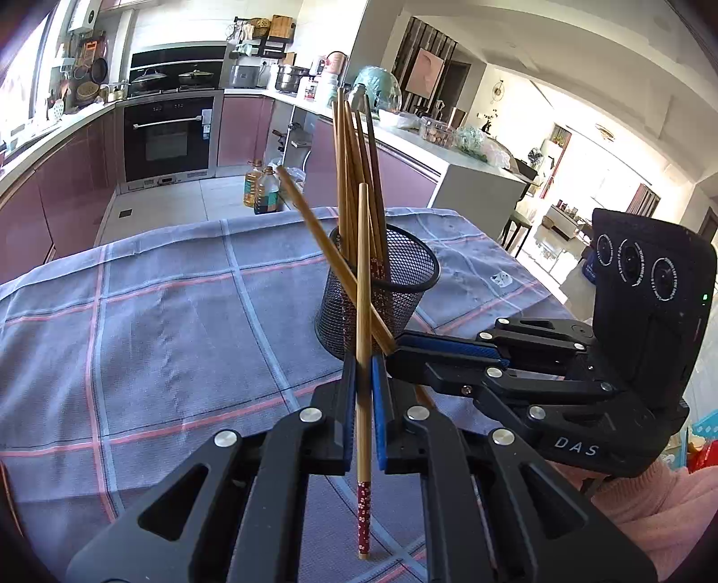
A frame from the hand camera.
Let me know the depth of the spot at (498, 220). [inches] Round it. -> 41 inches
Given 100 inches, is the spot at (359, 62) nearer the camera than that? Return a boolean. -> true
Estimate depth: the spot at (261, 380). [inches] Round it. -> 8 inches
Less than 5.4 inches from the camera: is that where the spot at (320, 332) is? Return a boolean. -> false
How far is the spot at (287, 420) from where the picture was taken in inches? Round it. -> 3 inches
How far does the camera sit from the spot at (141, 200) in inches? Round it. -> 60 inches
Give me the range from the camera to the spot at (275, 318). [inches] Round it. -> 10 inches
